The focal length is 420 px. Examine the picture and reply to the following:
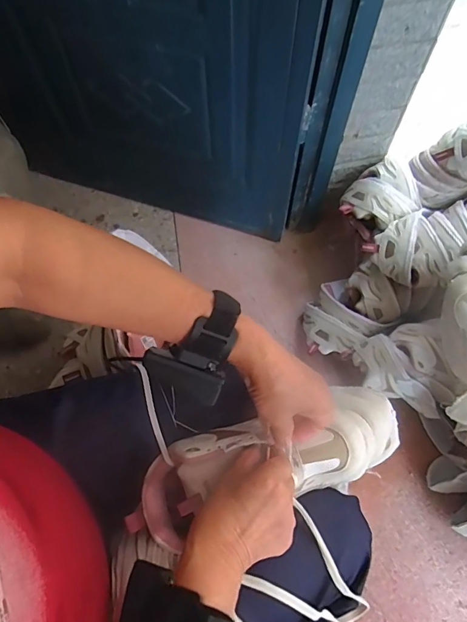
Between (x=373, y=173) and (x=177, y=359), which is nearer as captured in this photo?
(x=177, y=359)

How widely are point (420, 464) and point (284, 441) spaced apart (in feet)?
2.04

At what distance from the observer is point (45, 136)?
93.4 centimetres

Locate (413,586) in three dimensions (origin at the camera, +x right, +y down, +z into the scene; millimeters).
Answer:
(344, 525, 791)

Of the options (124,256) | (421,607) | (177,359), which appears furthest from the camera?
(421,607)

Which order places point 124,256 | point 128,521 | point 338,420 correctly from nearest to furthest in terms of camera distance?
point 124,256 < point 128,521 < point 338,420

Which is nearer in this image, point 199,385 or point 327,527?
point 199,385

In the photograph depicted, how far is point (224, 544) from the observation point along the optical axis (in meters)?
0.32

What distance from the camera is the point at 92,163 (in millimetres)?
981

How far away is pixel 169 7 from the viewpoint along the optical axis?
25.90 inches

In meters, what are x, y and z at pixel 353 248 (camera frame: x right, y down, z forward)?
(0.307, -0.158, 1.059)

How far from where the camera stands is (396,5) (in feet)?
2.19

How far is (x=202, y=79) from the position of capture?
73.2 cm

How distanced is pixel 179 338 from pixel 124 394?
0.16 m

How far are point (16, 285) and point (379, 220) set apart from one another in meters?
0.80

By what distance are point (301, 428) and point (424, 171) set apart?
2.391 ft

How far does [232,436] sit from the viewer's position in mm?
415

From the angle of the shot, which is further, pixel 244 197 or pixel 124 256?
pixel 244 197

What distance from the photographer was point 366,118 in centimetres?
84.9

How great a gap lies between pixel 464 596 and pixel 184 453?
74.7 cm

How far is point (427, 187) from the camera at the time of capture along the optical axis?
2.942 ft

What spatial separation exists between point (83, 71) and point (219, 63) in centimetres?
31.3

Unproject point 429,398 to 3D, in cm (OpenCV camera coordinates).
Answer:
(41.3, 18.4, 87.4)
